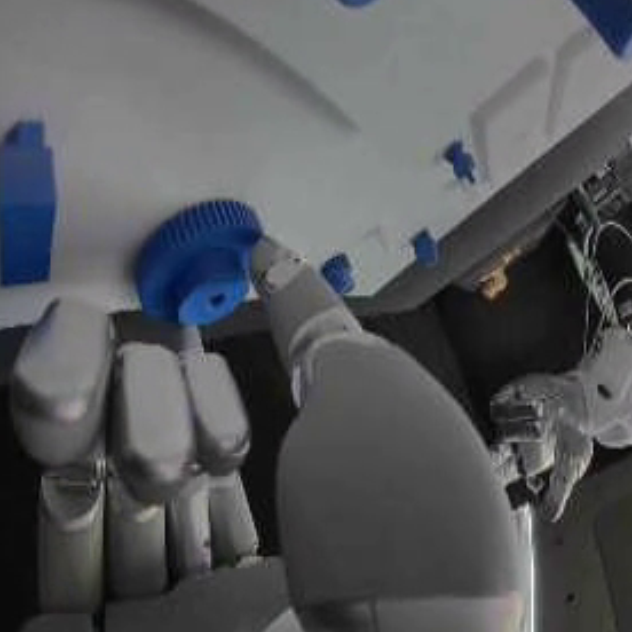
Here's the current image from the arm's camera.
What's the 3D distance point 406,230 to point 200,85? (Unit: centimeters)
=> 21.0 cm.
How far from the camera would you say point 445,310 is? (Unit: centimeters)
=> 274.5 cm.
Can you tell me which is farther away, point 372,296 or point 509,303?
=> Point 509,303.
